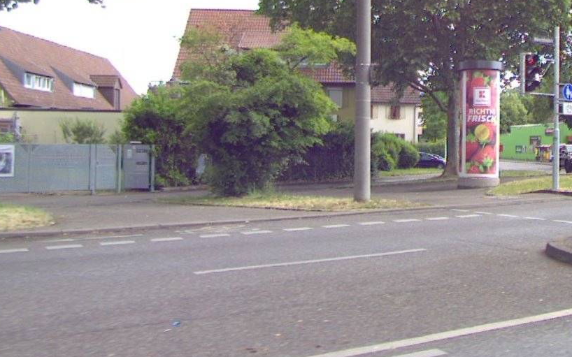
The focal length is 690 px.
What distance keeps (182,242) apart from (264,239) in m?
1.09

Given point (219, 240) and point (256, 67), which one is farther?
point (256, 67)

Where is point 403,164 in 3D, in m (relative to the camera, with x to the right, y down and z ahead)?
(9.21, -1.05, 52.87)

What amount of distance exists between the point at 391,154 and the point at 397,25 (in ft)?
89.7

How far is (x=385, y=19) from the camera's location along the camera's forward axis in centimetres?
2718

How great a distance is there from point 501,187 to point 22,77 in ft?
139

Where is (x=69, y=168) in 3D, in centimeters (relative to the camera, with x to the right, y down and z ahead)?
(-762, -39, 2544)

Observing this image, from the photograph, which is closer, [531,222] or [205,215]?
[531,222]

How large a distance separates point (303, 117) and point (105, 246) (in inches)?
437

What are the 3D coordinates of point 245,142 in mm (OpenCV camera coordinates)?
(-1142, -1022, 20108)

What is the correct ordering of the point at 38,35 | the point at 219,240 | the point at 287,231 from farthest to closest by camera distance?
the point at 38,35 → the point at 287,231 → the point at 219,240

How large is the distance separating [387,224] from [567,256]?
343 centimetres

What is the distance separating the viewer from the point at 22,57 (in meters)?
54.4

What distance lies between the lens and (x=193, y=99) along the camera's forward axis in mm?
19259

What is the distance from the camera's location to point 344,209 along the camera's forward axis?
13176 millimetres

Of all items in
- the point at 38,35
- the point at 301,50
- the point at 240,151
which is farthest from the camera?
the point at 38,35

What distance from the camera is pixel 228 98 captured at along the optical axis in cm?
1896

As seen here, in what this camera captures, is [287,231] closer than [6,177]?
Yes

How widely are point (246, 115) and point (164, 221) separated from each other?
8721 mm

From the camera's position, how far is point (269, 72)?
2068 centimetres

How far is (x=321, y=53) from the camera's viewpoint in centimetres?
1910

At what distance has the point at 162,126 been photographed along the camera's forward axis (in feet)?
91.0

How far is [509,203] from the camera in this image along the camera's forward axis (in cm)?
1370
